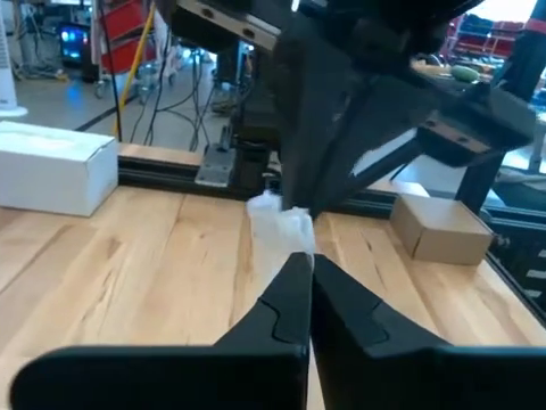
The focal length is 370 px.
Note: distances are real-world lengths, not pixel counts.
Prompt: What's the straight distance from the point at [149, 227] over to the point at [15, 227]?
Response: Approximately 153 mm

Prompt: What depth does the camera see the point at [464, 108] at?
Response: Approximately 176 mm

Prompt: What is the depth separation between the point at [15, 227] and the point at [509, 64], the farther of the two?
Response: Approximately 68 mm

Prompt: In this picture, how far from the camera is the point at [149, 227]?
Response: Approximately 482 mm

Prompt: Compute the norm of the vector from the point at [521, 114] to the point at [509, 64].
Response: Approximately 424 mm

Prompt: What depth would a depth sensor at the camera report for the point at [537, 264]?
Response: Approximately 636 mm

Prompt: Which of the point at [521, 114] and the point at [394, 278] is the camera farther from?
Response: The point at [394, 278]

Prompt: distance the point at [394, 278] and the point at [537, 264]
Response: Approximately 354 mm

